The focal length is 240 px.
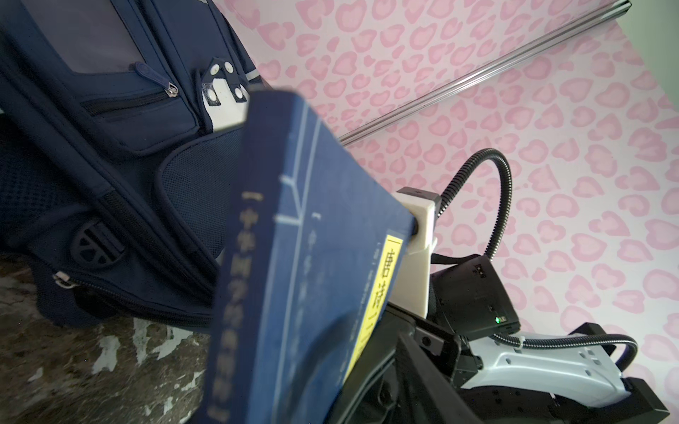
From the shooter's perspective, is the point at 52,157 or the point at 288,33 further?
the point at 288,33

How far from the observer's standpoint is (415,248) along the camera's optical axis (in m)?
0.150

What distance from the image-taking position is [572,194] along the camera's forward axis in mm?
682

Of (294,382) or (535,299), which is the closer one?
(294,382)

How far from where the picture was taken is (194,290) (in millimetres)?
223

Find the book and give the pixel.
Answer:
[294, 257]

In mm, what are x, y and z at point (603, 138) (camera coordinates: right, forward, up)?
(777, 674, 195)

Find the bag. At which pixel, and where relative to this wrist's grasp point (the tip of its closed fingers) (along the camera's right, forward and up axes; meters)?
(110, 147), offset (-0.167, 0.087, 0.097)

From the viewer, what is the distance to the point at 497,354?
25.7 cm

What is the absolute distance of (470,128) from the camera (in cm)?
81.2

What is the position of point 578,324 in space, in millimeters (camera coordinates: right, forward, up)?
(660, 629, -280)

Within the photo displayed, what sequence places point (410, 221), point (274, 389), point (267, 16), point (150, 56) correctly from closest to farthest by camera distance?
point (274, 389) → point (410, 221) → point (150, 56) → point (267, 16)

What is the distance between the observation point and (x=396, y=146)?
2.968 feet

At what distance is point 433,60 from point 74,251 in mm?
875

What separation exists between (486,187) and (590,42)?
494 millimetres

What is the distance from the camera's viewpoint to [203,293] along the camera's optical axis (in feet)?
0.750

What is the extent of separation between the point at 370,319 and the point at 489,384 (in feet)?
0.951

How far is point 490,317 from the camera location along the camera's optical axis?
0.654 ft

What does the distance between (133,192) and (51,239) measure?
54 millimetres
